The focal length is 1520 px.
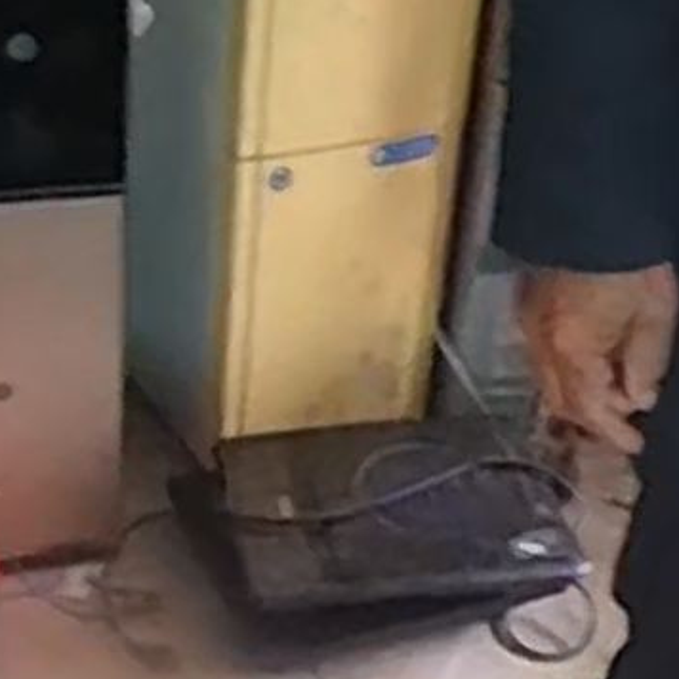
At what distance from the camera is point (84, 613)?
1.646 m

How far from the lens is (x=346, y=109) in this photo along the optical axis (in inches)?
62.77

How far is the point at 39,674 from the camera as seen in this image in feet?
5.316

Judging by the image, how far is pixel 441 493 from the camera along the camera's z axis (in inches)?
66.67

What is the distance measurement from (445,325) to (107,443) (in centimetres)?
45.4

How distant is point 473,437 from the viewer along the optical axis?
72.00 inches

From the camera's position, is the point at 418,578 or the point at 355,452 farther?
the point at 355,452

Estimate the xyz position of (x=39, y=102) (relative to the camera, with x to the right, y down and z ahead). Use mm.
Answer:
(-305, -240, 1525)

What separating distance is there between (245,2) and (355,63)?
139 mm

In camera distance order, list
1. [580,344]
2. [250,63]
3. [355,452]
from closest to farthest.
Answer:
[580,344]
[250,63]
[355,452]

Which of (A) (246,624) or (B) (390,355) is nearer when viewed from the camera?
(A) (246,624)

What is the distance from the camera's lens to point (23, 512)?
162.4cm

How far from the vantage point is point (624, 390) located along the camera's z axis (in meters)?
0.839

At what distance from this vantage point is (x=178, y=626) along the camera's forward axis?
1656mm

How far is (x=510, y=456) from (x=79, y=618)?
50.7cm

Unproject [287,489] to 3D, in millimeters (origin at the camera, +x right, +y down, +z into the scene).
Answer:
(-58, 163, 1701)

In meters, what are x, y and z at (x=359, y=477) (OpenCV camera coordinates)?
(0.022, 0.153, 1.721)

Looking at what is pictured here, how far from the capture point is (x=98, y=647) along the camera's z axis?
163.5 cm

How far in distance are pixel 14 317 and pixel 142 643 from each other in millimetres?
382

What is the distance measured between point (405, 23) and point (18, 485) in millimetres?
627

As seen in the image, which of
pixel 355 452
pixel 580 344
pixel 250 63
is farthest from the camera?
pixel 355 452

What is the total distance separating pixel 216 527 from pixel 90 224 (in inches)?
15.21
